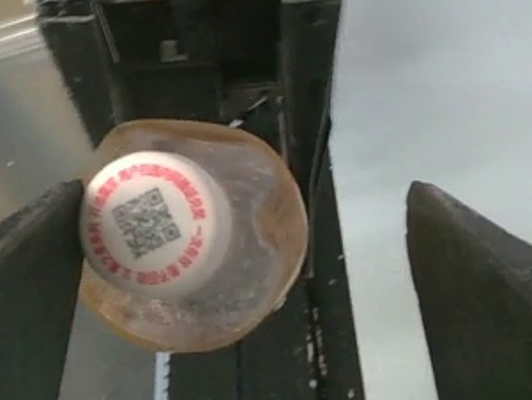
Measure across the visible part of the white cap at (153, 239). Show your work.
Physical size: about 3.0 cm
Endpoints: (144, 295), (168, 153)
Apparent size = sqrt((168 - 144)^2 + (295 - 153)^2) = 144 px
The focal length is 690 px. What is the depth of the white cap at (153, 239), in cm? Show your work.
Depth = focal length * physical size / apparent size = 690 * 3.0 / 144 = 14.4 cm
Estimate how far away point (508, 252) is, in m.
0.102
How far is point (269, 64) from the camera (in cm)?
29.6
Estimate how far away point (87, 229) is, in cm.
14.5
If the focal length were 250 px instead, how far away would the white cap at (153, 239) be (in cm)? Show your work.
Depth = focal length * physical size / apparent size = 250 * 3.0 / 144 = 5.2 cm
